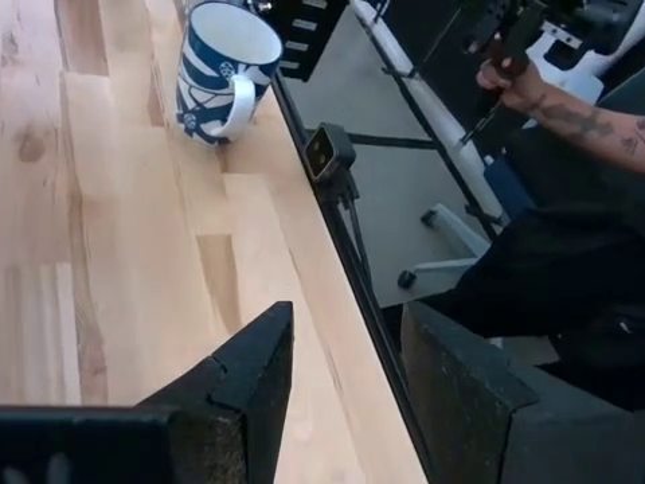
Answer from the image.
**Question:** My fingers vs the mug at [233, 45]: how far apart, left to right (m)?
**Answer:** 0.080 left

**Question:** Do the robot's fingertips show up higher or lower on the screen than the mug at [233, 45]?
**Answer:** lower

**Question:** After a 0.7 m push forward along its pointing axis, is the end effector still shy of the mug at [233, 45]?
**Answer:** no

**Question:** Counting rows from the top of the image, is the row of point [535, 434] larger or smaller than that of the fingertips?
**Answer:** larger

